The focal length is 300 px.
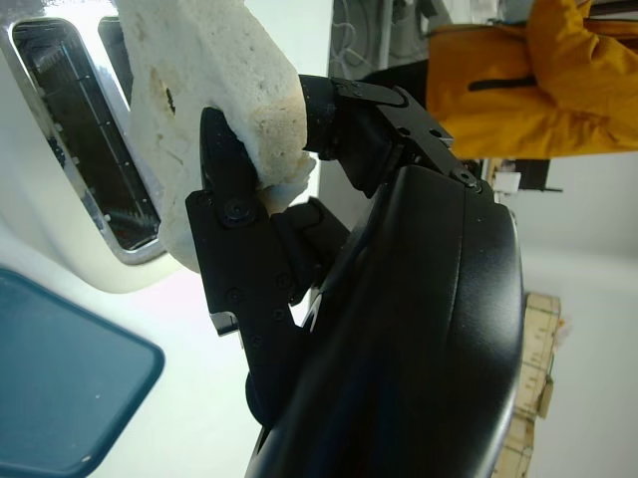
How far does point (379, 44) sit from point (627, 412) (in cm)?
381.5

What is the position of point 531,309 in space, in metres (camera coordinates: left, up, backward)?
(-2.248, -0.757, -2.980)

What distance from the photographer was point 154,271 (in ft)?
0.670

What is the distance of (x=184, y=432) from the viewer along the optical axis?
45.1 cm

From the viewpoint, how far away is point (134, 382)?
375mm

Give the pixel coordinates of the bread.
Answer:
(224, 75)

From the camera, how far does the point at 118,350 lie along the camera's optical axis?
35.3cm

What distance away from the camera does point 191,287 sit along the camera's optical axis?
42.4 centimetres

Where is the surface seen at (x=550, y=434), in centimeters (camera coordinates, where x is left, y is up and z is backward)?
(-234.3, -193.8, -280.2)

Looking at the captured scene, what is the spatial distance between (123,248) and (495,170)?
361.8 centimetres

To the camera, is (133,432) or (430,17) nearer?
(133,432)

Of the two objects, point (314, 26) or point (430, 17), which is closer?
point (314, 26)

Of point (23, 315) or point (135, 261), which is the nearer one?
point (135, 261)

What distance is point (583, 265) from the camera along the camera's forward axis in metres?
3.110

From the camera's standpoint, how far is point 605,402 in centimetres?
264.3

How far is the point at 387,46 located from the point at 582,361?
131.89 inches

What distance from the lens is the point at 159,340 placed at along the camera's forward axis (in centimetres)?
39.4

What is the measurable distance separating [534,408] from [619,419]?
68.8cm
